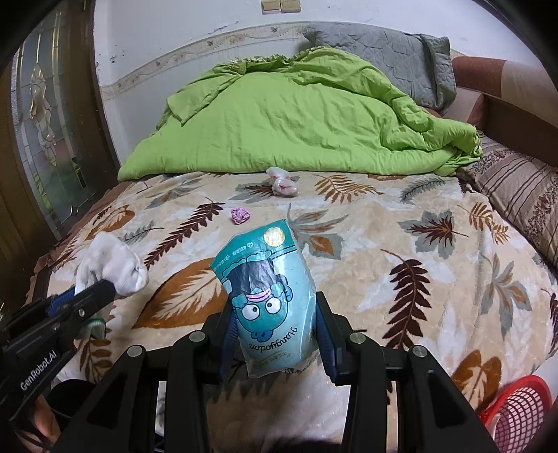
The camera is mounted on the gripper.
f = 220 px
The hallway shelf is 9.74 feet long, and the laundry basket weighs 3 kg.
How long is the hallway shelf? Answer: The hallway shelf is 9.74 feet long.
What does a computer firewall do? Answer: Filters network traffic
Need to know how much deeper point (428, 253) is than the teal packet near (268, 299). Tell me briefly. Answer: Looks like 16.5 centimeters.
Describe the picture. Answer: Black gripper fingers are at a teal packet with a cartoon face above a leaf-patterned sheet, with a few small crumpled items around and a bright green cover and grey pillow at the back.
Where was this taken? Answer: It was taken over a bed or sofa bed covered with a leaf-patterned sheet.
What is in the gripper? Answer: The gripper is at a shiny teal packet with a blue cartoon face on it.
